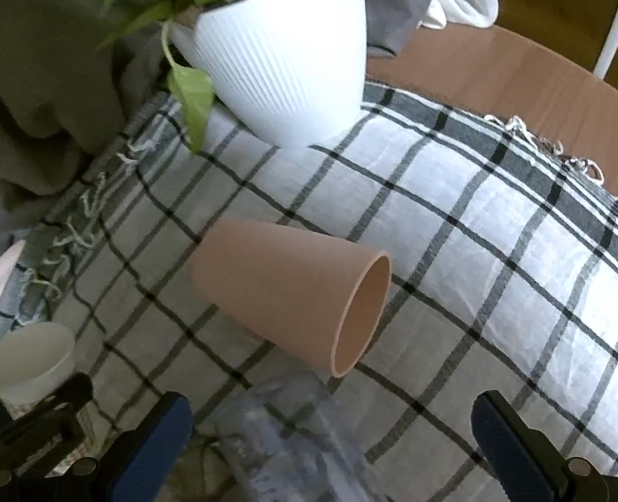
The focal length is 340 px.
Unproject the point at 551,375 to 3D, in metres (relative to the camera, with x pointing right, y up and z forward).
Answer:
(0.161, -0.078, 0.174)

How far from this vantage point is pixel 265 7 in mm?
150

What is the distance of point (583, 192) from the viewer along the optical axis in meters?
0.210

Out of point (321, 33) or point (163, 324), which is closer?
point (321, 33)

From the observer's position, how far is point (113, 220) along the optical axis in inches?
12.46

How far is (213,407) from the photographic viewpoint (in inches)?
8.83

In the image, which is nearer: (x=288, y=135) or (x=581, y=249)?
(x=581, y=249)

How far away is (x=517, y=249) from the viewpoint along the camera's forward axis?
0.695 ft

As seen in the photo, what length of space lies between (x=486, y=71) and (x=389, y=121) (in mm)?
139

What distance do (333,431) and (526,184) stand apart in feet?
0.749

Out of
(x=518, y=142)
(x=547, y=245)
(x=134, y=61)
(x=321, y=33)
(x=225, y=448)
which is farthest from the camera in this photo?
(x=134, y=61)

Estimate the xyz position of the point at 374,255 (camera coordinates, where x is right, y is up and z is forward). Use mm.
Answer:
(33, -2, 170)

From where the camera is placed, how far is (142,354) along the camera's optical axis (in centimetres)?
25.5

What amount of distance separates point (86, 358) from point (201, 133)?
0.796 feet

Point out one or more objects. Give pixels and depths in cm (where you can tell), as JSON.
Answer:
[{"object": "pink cup", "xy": [293, 298], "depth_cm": 16.9}, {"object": "clear plastic cup", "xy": [310, 475]}, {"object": "white ribbed plant pot", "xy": [287, 65], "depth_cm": 19.7}]

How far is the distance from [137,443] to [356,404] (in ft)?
0.525

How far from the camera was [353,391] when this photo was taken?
8.11 inches

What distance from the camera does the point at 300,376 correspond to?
6.81 inches
